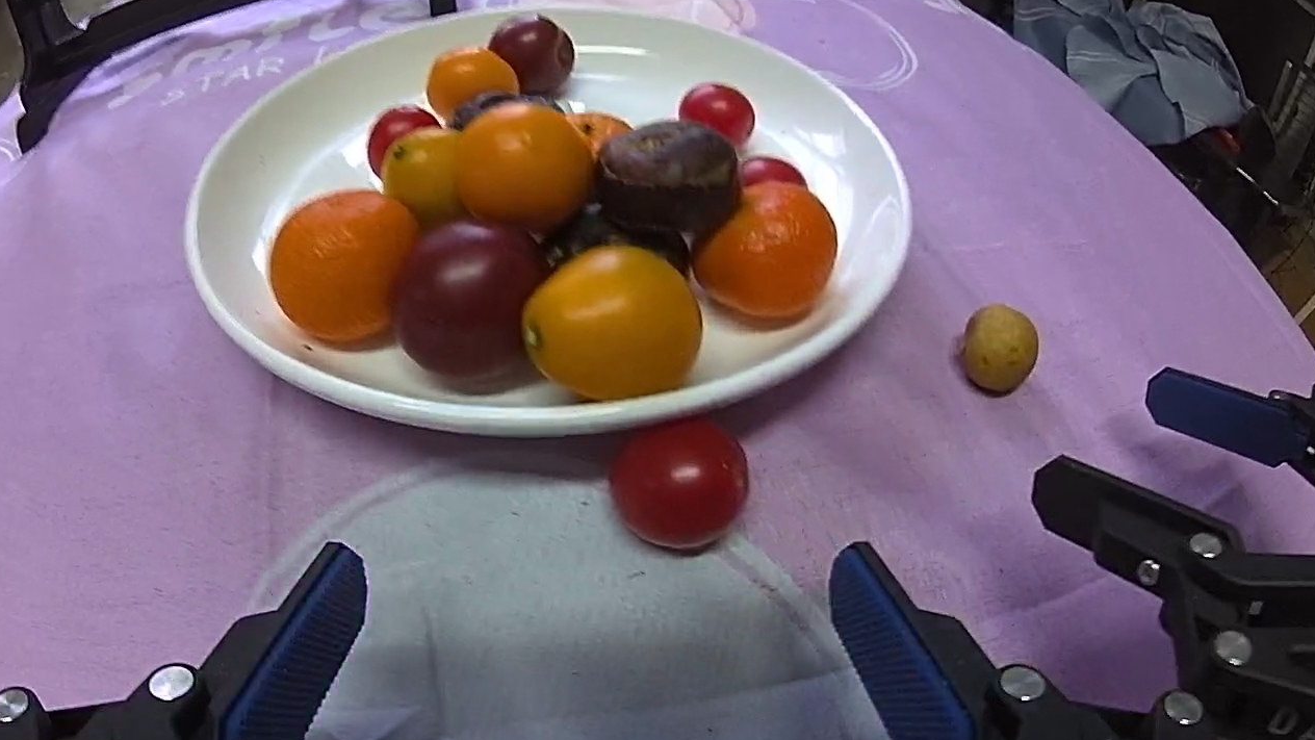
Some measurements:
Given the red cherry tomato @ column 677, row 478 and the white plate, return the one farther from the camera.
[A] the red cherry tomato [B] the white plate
[B] the white plate

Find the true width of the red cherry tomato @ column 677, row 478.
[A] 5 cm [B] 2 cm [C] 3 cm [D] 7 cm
[C] 3 cm

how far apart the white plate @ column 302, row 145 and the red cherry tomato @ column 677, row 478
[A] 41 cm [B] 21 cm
[B] 21 cm

